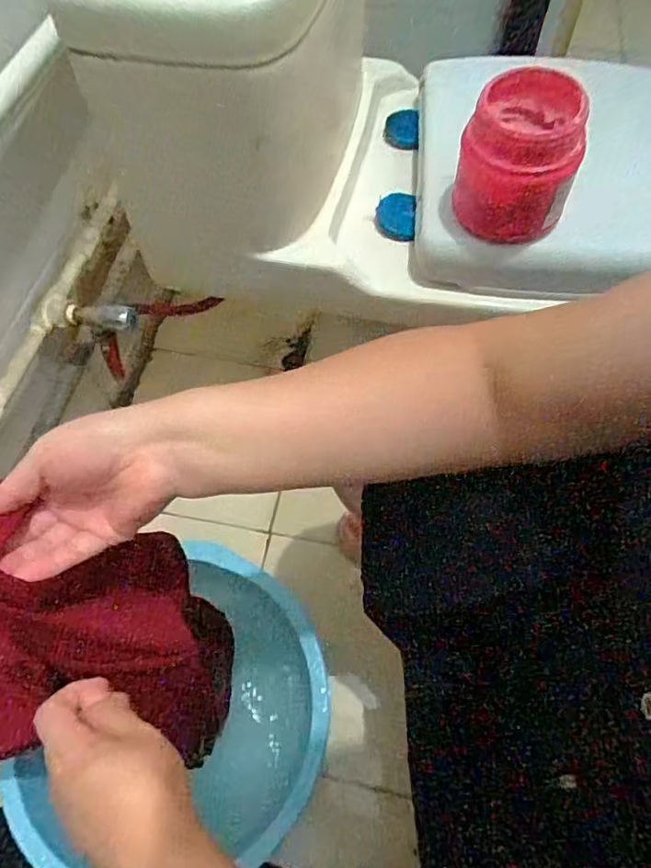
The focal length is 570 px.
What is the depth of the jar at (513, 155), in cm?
48.9
